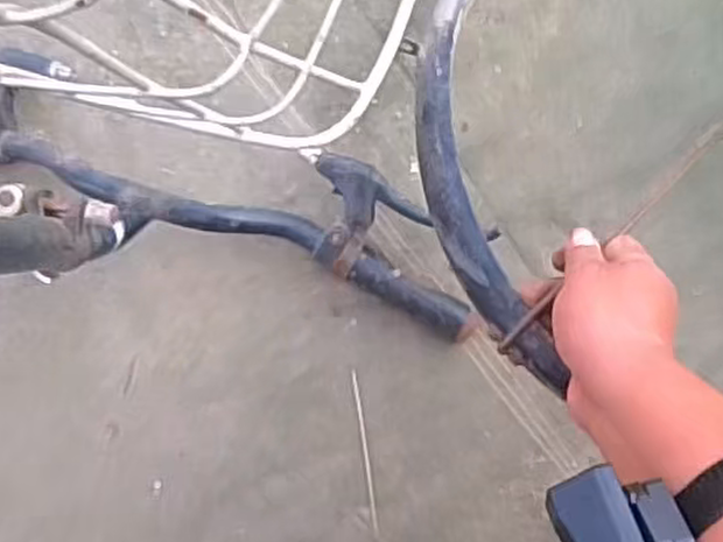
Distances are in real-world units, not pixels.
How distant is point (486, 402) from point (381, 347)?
0.309 feet

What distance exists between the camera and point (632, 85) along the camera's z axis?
0.665 metres

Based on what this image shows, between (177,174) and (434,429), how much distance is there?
0.288 meters

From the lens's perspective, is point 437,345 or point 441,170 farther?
point 437,345

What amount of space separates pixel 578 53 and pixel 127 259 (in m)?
0.398

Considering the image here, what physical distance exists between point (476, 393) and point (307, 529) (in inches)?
6.68

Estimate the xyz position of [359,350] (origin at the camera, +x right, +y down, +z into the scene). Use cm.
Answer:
(0.2, 6.2, 69.4)

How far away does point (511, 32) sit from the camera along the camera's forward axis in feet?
2.225

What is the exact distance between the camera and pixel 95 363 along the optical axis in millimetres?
710

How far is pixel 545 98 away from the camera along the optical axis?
67.5cm

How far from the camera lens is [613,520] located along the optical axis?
339mm

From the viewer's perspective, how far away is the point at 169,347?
0.706 m

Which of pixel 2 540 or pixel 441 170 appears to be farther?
pixel 2 540

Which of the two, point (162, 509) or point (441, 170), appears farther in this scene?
point (162, 509)

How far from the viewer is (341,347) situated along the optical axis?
0.695 metres

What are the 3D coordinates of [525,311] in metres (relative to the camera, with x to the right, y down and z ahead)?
(0.099, 0.024, 0.501)

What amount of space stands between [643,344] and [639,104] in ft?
1.064

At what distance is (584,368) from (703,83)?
0.365 metres

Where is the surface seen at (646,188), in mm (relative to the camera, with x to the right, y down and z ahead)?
(231, -67, 660)

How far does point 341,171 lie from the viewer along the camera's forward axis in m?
0.630

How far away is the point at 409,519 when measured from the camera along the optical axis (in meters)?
0.686
